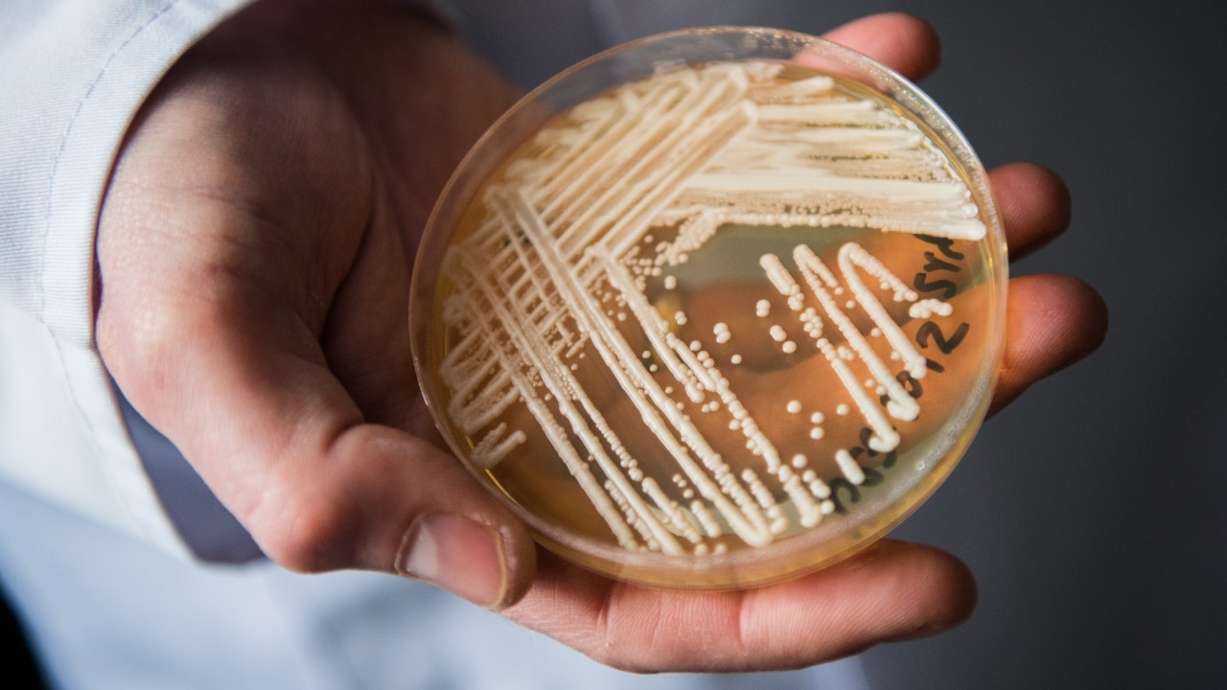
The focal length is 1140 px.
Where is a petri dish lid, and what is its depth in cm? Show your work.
Position in the image: (714, 307)
Opposite edges: (425, 391), (999, 223)
Size in pixels = √((999 - 425)² + (391 - 223)²) = 598 px
Real size ≈ 9.0 cm
Distance from the camera = focal length × real size / size in pixels = 1140 × 9.0 / 598 = 17.2 cm
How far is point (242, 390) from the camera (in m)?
0.141
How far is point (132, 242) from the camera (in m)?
0.161
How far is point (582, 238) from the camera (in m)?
0.184
